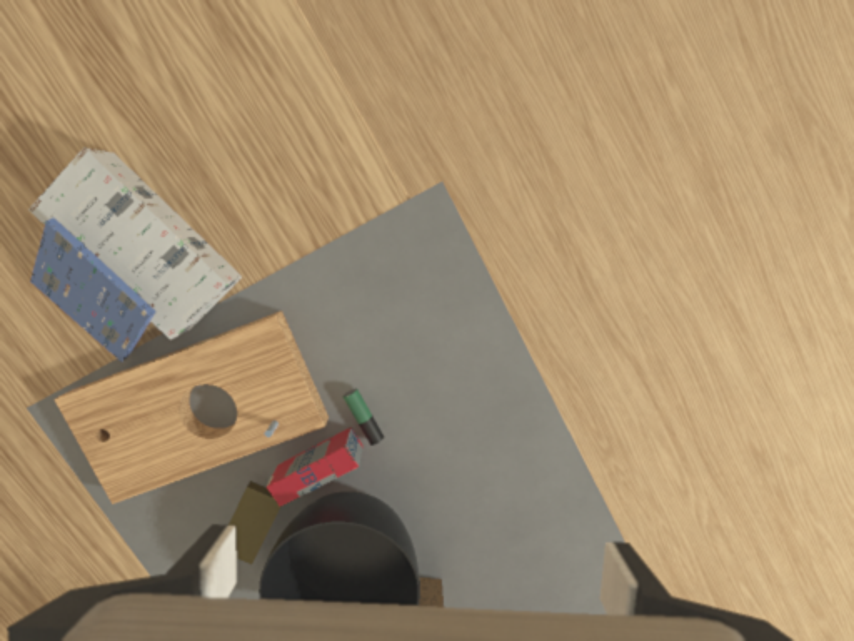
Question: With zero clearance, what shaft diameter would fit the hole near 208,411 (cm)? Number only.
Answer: 4.8

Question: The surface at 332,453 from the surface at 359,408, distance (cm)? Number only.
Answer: 4.3

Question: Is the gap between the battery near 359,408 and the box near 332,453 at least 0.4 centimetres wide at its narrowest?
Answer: yes

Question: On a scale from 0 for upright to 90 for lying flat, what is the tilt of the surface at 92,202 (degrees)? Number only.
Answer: 90

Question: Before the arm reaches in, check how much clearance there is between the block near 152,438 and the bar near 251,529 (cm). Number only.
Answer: 3.1

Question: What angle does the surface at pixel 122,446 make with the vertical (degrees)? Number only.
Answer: 90

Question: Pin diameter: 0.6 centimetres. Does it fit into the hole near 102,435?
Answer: yes

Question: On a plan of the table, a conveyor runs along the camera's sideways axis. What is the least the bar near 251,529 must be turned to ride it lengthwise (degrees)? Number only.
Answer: 63

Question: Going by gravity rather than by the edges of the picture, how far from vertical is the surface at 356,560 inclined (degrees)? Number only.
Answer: 90

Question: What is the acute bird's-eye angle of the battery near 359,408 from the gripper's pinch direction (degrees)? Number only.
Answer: 61

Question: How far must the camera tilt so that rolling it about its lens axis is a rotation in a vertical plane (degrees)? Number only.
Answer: 78

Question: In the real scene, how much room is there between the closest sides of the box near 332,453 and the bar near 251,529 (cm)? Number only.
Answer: 1.3

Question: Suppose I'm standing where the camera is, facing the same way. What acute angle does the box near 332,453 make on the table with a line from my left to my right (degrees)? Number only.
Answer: 28

